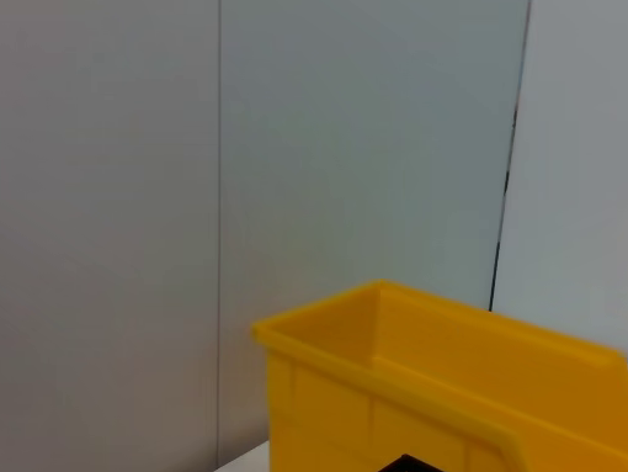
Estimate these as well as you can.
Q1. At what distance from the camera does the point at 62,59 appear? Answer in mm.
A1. About 390 mm.

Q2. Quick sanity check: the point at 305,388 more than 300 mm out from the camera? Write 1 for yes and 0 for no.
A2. 1

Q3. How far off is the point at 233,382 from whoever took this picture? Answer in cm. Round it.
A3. About 54 cm.

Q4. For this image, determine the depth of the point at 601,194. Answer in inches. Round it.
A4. About 29 in.

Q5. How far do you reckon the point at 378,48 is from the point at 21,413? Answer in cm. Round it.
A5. About 36 cm.

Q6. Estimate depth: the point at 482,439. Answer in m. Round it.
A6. About 0.37 m.

